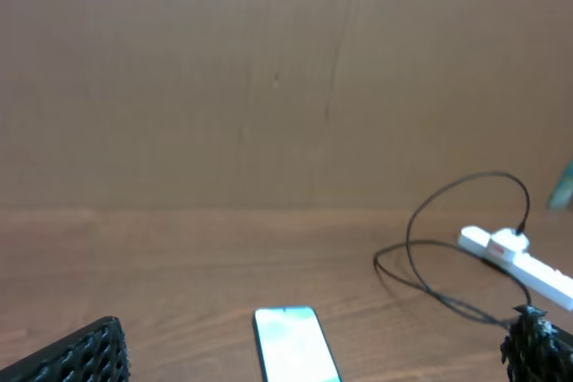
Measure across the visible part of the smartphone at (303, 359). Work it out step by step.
Physical size ≈ 7.3 cm
Edge pixels: (263, 367), (330, 354)
Size in pixels = √((330 - 263)² + (367 - 354)²) = 68 px
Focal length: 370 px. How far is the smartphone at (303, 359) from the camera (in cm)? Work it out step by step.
Distance from the camera = focal length · physical size / size in pixels = 370 · 7.3 / 68 = 39.7 cm
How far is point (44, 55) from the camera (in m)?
0.481
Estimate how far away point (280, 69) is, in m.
0.591
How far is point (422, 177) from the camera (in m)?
0.788
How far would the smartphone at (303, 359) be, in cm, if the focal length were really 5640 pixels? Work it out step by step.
Distance from the camera = focal length · physical size / size in pixels = 5640 · 7.3 / 68 = 605.5 cm
